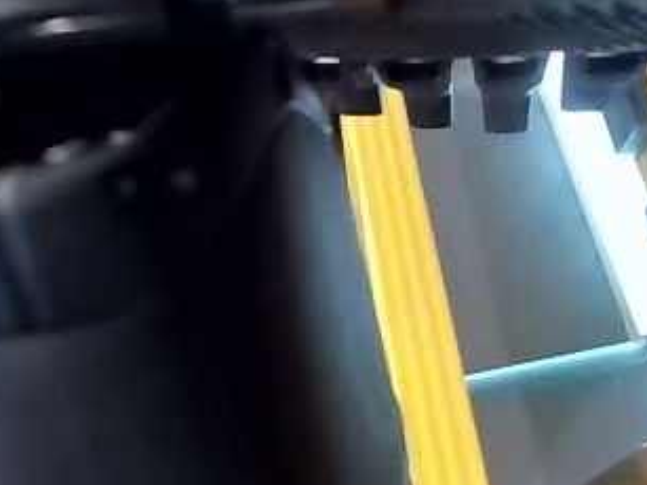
(1) How far away from the viewer does the surface at (43, 5) sit?
A) 0.9 in
B) 1.3 in
C) 2.0 in
Solution: C
(2) The surface at (268, 66) is how far from the camera?
A) 2.3 in
B) 4.6 in
Solution: A
(3) How far away from the viewer does the surface at (409, 389) sit?
A) 17.8 in
B) 3.3 in
C) 10.2 in
D) 5.8 in
Solution: A
(4) Work out how far the surface at (388, 22) is from the camera's viewpoint.
A) 1.1 in
B) 2.3 in
Solution: B
(5) Is distance camera to the surface at (331, 245) smaller than 1 in?
A) Yes
B) No
Solution: B
(6) Check: the surface at (327, 363) nearer than 1 in to camera?
A) Yes
B) No
Solution: B
(7) How far away from the viewer does the surface at (119, 370) sit?
A) 2.1 in
B) 3.4 in
Solution: A
